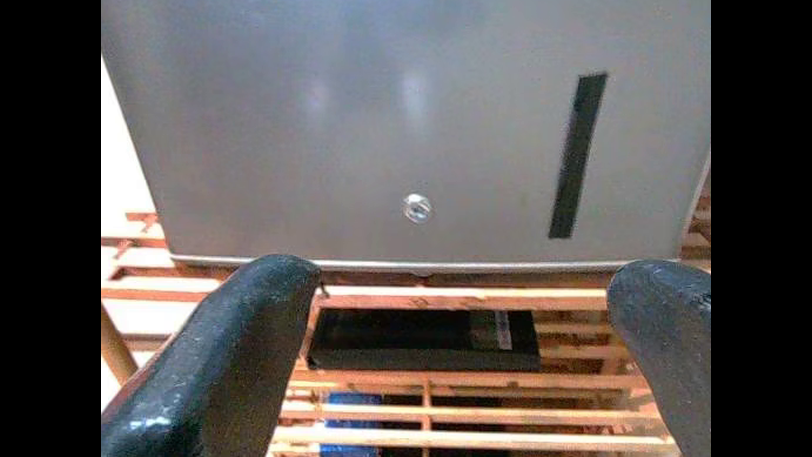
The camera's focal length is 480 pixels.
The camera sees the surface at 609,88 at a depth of 279 mm.
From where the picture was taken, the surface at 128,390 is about 61 mm away.
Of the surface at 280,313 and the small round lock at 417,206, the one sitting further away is the small round lock at 417,206.
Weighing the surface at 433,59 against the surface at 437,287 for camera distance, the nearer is the surface at 433,59.
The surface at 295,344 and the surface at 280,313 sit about 15 mm from each other.
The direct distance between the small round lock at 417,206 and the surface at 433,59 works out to 97 mm.
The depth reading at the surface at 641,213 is 323 mm.
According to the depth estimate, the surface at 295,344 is 96 mm from the camera.
